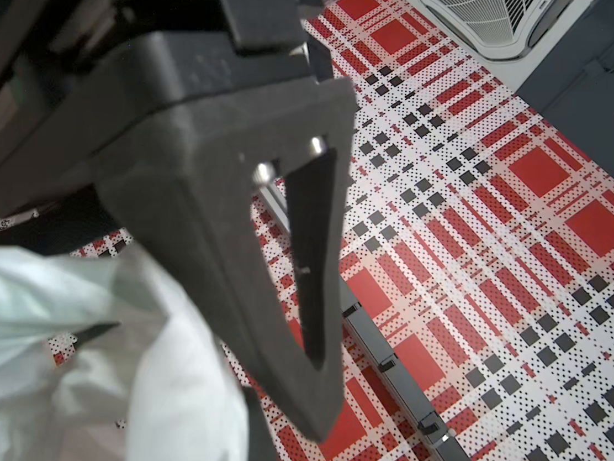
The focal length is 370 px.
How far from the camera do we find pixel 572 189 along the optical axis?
28.60 inches

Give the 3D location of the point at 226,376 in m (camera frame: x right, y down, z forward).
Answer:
(-0.017, 0.027, 0.075)

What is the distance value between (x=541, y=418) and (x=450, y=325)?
0.150 metres

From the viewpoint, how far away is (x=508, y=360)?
635 mm

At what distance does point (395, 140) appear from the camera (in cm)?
74.0

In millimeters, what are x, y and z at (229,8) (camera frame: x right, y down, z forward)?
(-14, -37, 62)

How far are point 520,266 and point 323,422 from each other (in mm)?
663

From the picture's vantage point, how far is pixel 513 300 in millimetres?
661

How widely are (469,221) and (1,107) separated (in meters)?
0.710

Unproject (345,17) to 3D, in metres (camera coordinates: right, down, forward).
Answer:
(0.078, -0.437, 0.831)

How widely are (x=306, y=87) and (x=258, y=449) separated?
70 mm

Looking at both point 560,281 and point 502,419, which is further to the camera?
point 560,281

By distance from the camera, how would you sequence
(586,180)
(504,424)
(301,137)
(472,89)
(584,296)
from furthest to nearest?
(472,89) > (586,180) > (584,296) > (504,424) > (301,137)

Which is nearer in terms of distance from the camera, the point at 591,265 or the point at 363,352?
the point at 363,352

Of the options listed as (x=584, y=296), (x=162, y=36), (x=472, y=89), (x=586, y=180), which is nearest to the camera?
(x=162, y=36)

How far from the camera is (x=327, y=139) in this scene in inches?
3.52

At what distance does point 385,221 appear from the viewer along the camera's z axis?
2.267 feet

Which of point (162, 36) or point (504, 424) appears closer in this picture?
point (162, 36)

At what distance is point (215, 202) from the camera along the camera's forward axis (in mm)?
59

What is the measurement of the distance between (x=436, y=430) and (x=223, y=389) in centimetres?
54.6

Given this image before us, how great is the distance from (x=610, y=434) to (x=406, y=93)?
1.864 feet

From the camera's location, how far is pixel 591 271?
685 millimetres

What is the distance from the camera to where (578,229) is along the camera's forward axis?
0.705 meters
